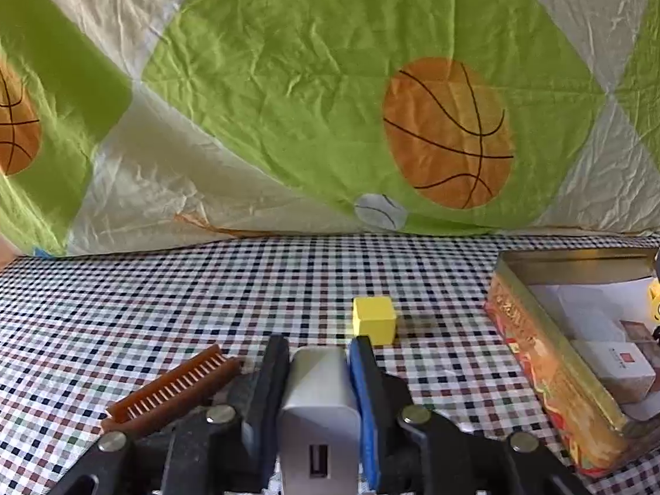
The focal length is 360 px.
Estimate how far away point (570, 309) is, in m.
0.27
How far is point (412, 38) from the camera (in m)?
0.28
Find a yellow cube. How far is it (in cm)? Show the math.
Location: (374, 319)
Endpoints: (352, 320), (397, 321)
Size in the image = sqrt((397 - 352)**2 + (321 - 320)**2) = 45 px
Actual size ~ 3.2 cm
Depth = focal length * actual size / size in the image = 360 * 3.2 / 45 = 25.6 cm
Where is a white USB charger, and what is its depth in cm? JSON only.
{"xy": [320, 433], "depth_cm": 8.1}
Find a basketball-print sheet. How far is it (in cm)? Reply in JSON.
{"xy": [329, 62], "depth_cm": 29.1}
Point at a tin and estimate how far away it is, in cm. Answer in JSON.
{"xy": [545, 354], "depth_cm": 19.2}
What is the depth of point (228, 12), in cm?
26.0
